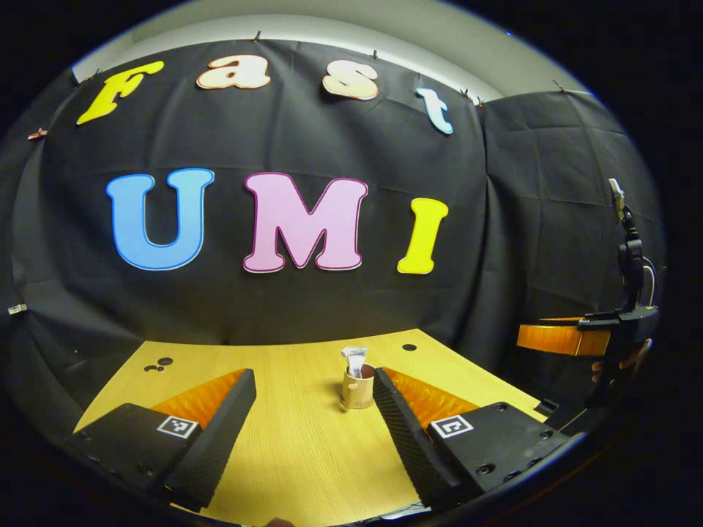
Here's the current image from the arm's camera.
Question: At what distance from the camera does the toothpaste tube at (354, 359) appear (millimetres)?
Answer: Maybe 507 millimetres.

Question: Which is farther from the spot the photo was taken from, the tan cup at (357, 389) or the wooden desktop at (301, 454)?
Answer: The farther one is the tan cup.

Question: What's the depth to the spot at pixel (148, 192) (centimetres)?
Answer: Around 43.3 centimetres.

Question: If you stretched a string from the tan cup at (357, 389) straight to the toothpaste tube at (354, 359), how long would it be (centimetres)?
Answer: Approximately 8.2 centimetres.

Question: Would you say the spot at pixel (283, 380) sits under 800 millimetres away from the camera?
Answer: Yes.

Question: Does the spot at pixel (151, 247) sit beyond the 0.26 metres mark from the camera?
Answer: Yes.

